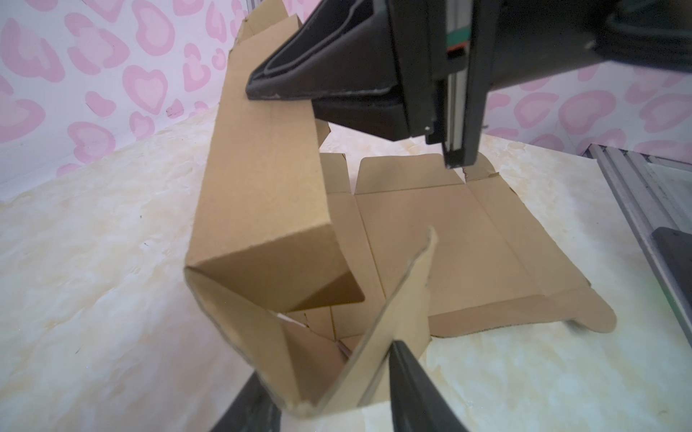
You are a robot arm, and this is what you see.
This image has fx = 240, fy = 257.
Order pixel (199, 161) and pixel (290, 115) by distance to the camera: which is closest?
The nearer one is pixel (290, 115).

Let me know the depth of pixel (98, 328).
Its depth is about 0.199 metres.

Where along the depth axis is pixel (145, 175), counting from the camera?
The camera is 0.344 metres from pixel (145, 175).

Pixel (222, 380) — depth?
0.177 metres from the camera.

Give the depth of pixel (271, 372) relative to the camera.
Pixel (271, 372) sits about 0.066 metres away.

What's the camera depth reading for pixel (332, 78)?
Close to 0.092 metres.

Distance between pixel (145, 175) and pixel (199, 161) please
Approximately 0.071 metres.

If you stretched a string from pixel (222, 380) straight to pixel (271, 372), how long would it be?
Just about 0.148 metres.

